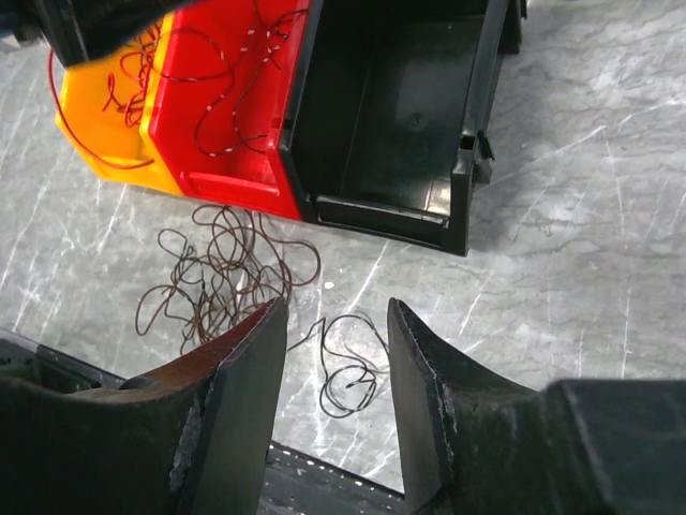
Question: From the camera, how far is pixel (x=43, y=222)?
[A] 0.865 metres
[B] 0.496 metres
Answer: [B] 0.496 metres

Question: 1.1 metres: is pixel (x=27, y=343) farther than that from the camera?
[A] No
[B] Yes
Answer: [A] No

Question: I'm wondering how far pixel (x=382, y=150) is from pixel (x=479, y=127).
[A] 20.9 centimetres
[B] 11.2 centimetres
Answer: [B] 11.2 centimetres

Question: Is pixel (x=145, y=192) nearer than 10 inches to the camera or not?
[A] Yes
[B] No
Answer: [B] No

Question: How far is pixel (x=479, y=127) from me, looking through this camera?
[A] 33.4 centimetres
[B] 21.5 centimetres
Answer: [B] 21.5 centimetres

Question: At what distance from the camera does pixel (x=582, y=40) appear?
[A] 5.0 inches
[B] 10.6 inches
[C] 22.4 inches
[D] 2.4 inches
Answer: [B] 10.6 inches

